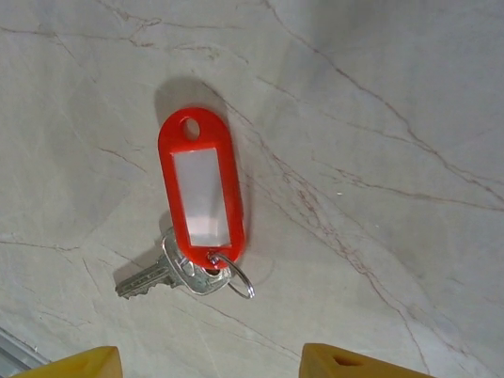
Query: Would the key near (163, 273) appear on the right or left if this photo were shown unmirrored? Format: JSON
Result: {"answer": "left"}
Query: If you index the photo as a matrix with rows counted from the top, does the key near (163, 273) sit in a later row than the red plastic tag near (199, 191)? Format: JSON
Result: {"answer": "yes"}
